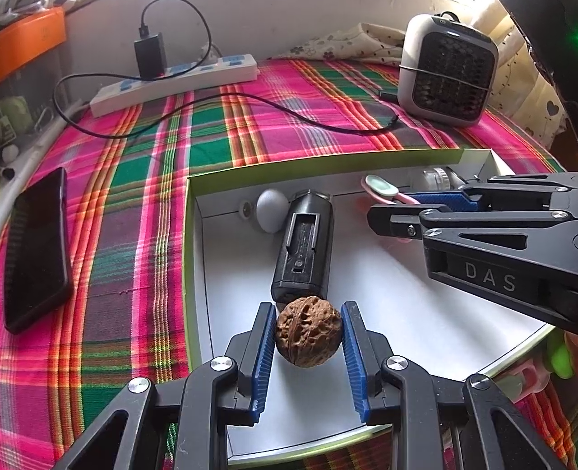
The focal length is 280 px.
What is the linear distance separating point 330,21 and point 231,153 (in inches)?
16.44

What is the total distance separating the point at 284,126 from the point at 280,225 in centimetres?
13.9

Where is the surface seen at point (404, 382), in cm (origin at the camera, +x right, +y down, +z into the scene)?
(3.2, 4.2, 6.5)

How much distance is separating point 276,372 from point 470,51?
1.135 feet

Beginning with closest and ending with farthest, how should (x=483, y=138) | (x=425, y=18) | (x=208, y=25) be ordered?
(x=425, y=18)
(x=483, y=138)
(x=208, y=25)

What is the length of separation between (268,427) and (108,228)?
16.8 centimetres

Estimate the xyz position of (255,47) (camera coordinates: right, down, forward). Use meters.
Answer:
(-0.069, -0.352, 0.437)

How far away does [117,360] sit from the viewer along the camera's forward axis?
0.12 meters

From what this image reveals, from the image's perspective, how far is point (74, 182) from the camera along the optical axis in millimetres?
209

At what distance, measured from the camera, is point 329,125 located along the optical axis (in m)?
0.26

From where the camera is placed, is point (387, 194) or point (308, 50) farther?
point (308, 50)

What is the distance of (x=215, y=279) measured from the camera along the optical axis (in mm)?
147

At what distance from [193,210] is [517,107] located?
83.0 cm

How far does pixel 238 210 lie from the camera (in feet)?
0.57

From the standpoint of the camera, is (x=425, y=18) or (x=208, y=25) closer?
(x=425, y=18)

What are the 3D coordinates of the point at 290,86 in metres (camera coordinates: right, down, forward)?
(0.000, -0.201, 0.338)

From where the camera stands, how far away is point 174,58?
1.356 feet

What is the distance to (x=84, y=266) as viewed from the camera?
0.15 meters

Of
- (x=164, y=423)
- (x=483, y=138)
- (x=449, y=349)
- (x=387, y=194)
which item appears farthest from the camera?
(x=483, y=138)

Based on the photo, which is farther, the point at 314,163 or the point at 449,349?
the point at 314,163

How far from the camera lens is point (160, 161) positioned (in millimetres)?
221

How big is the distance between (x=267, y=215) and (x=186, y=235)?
0.154 feet

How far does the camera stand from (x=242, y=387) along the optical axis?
0.237 ft
